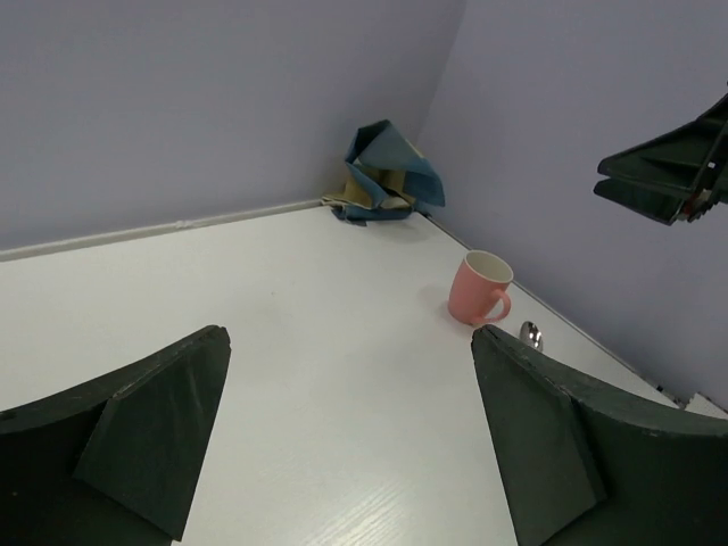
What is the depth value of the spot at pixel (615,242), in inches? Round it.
31in
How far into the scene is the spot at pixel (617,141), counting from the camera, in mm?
739mm
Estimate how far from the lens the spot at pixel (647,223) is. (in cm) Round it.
74cm
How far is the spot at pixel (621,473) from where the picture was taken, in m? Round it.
0.06m
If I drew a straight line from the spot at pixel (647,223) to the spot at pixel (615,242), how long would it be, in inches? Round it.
2in
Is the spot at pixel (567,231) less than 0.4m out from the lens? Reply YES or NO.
NO
